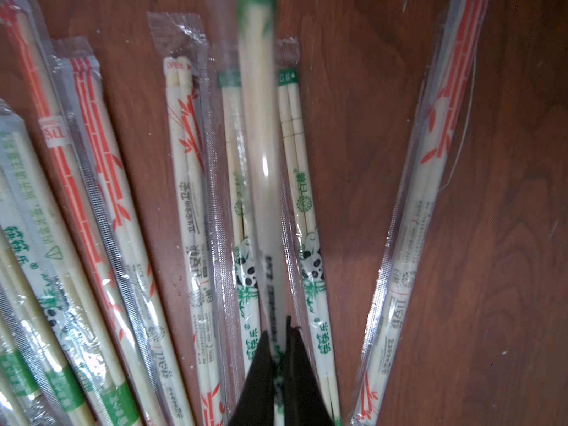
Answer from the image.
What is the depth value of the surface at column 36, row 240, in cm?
approx. 11.8 centimetres

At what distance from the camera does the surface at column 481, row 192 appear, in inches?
approx. 4.7 inches

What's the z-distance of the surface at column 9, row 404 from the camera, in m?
approx. 0.143 metres

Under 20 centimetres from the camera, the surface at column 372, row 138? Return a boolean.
true

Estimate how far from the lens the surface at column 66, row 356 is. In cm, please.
approx. 13.7 centimetres

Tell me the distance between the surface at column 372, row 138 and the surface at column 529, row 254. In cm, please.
approx. 10.8 centimetres

